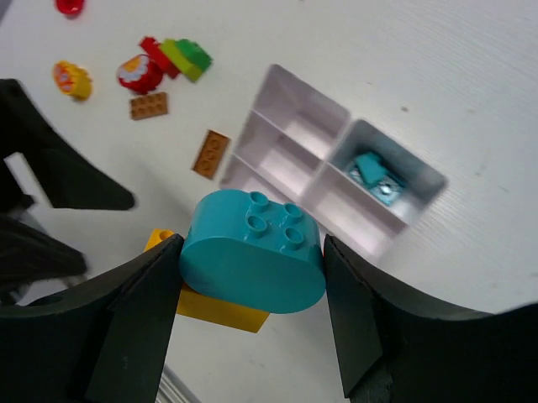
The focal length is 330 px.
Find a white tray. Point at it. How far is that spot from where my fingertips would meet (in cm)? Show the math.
Where the fingertips would meet: pixel (255, 243), depth ~ 14.9 cm
White tray: pixel (294, 123), depth ~ 43.6 cm
Ahead = object depth - fingertip depth = 43.6 - 14.9 = 28.7 cm
Right of the fingertips ~ 4.0 cm
Down from the fingertips ~ -12.6 cm
Distance = sqrt(ahead**2 + right**2 + down**2) = sqrt(28.7**2 + 4.0**2 + (-12.6)**2) = 31.6 cm
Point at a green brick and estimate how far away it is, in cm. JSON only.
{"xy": [193, 52], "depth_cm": 44.6}
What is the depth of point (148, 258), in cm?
11.2
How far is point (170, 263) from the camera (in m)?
0.123
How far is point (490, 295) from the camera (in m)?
0.365
